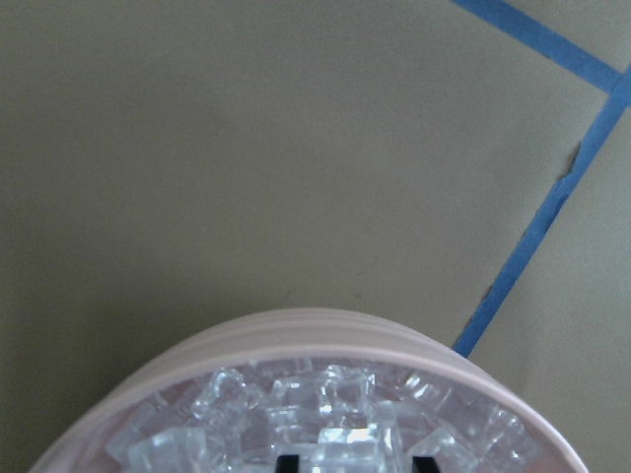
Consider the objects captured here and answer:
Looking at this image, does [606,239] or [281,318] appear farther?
[606,239]

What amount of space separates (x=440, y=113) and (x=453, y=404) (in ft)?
0.402

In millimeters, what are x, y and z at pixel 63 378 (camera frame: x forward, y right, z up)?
(229, -127, -72)

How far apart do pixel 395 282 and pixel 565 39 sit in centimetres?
13.2

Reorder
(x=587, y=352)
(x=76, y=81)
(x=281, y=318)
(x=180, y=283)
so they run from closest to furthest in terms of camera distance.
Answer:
(x=281, y=318)
(x=76, y=81)
(x=180, y=283)
(x=587, y=352)

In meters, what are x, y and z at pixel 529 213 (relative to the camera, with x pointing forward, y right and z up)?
(0.219, 0.102, 0.010)

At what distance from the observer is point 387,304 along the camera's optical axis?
0.228m

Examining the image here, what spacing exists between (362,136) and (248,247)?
7.4 centimetres

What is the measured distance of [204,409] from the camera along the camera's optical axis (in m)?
0.171

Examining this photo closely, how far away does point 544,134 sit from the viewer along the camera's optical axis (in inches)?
8.25

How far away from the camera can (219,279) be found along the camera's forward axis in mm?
219

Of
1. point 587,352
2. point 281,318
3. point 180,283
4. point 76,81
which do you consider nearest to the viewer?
point 281,318

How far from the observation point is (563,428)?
9.99 inches

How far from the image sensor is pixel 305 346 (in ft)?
0.397

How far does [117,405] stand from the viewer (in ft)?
0.406

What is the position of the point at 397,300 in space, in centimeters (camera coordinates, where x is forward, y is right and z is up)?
(22.7, 4.0, -3.3)

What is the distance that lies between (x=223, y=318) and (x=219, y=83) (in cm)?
11.0

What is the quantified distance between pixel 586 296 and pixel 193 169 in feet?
0.670

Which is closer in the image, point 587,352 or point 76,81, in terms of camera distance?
point 76,81

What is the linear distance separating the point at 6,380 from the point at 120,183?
11.9cm

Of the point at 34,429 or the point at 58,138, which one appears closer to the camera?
the point at 58,138

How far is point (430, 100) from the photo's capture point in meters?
0.203

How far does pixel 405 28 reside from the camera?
194 mm
